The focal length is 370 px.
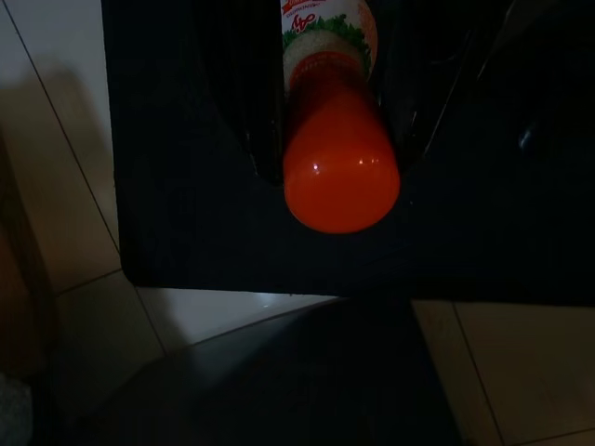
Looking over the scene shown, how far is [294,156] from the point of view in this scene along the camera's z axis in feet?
0.249

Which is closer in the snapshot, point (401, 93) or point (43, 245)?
point (401, 93)

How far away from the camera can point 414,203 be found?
643mm

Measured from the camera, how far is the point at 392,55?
0.236 ft

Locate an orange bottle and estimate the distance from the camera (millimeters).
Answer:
[339, 167], 72 millimeters

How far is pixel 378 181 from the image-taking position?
73mm

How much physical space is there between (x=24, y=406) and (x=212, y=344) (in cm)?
30.0

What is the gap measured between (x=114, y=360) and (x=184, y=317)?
0.693 feet

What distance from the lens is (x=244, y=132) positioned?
73 millimetres

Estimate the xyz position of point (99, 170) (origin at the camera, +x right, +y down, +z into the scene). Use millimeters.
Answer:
(-388, -116, 721)

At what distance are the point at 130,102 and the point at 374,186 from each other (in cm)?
72.8

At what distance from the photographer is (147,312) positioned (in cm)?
77.3

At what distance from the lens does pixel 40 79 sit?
0.699 meters

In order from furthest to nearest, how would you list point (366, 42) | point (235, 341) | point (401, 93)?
point (235, 341)
point (366, 42)
point (401, 93)

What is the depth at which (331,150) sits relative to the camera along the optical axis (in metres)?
0.072

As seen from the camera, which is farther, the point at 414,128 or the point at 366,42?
the point at 366,42

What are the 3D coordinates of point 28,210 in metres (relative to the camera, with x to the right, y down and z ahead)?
(-0.556, -0.040, 0.758)

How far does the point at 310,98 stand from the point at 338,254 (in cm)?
60.5
